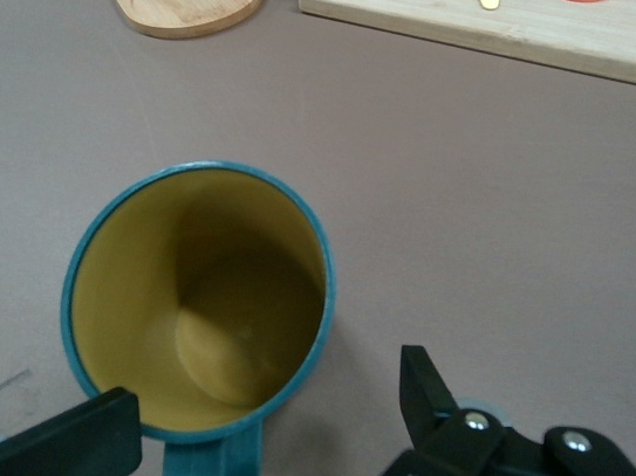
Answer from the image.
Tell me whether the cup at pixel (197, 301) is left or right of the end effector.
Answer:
Left.
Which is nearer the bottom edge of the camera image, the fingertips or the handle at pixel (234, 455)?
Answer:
The handle at pixel (234, 455).
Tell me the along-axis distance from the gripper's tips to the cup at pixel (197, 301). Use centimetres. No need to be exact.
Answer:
7 cm.
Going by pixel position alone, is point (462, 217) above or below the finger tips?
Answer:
Above.
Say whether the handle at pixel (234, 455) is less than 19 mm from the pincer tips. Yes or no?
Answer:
No.
